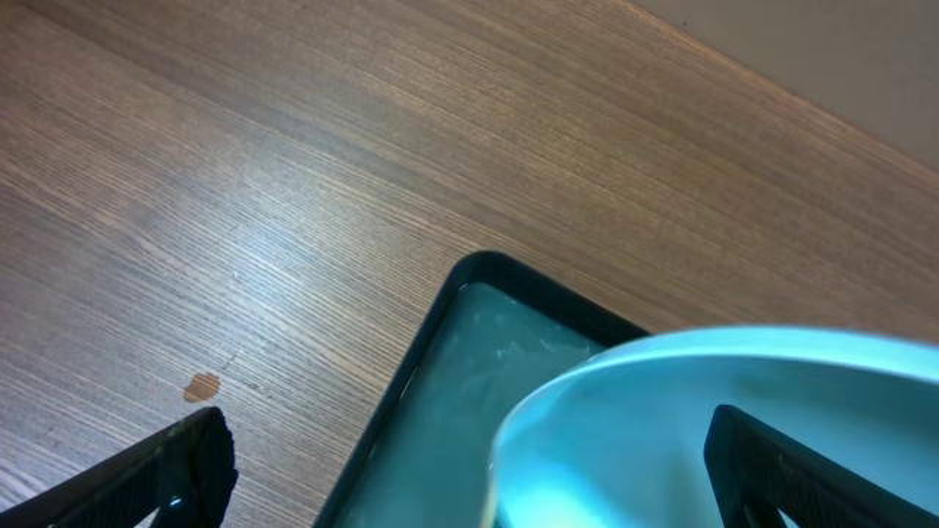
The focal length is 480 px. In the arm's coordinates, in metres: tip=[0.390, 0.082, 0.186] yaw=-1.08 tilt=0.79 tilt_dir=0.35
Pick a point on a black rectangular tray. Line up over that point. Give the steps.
Black rectangular tray: at (490, 269)
Spot straight below the gripper: (421, 425)
Gap right in the image ≈ 0.039 m
Gap up in the image ≈ 0.092 m
Image right, in the arm's axes = (cos(yaw), sin(yaw)) = (cos(-1.08), sin(-1.08)) = (0.471, -0.882)
Image up, in the arm's axes = (-sin(yaw), cos(yaw)) = (0.882, 0.471)
Move = gap right * image right + gap up * image up = 0.039 * (0.471, -0.882) + 0.092 * (0.882, 0.471) = (0.100, 0.009) m
Target = tip + move = (0.390, 0.082) + (0.100, 0.009) = (0.490, 0.091) m
Length of the move = sqrt(0.100^2 + 0.009^2) = 0.100 m
Lined up before the move (within 0.02 m)? 0.100 >= 0.02, so no
